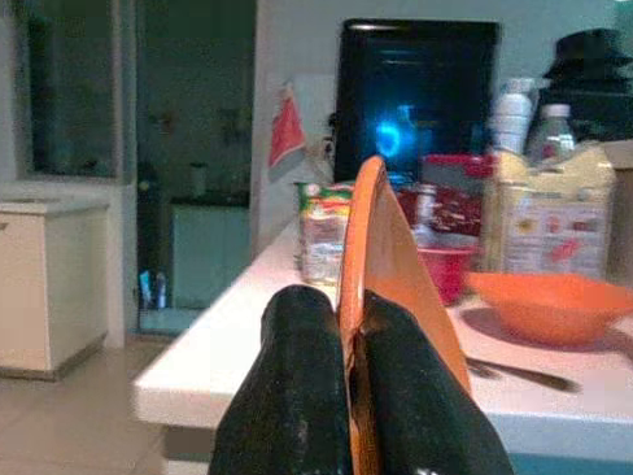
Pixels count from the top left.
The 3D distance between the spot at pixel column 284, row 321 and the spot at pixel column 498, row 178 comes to 74.4 centimetres.
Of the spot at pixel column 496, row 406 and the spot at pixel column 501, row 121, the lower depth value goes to the spot at pixel column 496, row 406.
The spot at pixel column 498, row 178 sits 77.0 centimetres from the camera.
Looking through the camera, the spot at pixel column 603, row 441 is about 42.3 centimetres away.
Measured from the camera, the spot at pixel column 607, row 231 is 75.3 centimetres away.
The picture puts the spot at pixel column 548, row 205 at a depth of 74.6 centimetres.
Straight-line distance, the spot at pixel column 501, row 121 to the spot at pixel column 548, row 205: 28.2 centimetres.
